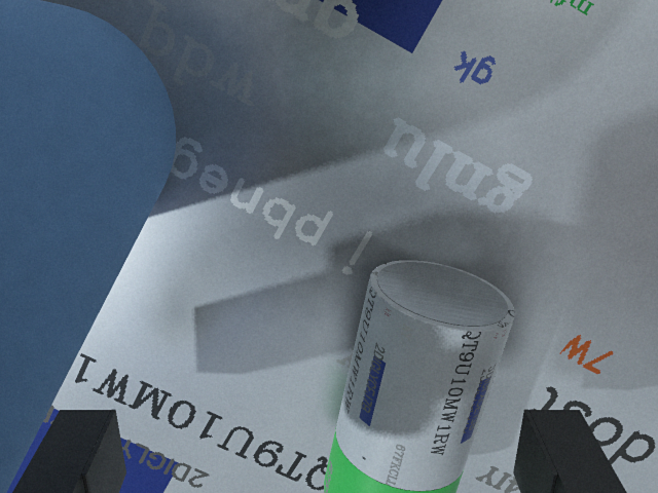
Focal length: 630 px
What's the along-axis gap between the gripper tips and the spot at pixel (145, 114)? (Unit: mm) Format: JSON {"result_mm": 7}
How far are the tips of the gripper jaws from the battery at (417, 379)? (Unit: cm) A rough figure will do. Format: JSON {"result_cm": 3}
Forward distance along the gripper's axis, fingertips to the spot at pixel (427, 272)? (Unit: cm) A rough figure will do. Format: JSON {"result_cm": 2}
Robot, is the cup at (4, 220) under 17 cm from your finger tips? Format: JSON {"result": true}
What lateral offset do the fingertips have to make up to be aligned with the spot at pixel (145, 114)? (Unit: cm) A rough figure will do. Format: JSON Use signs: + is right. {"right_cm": -3}
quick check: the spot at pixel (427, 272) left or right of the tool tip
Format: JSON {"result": "right"}
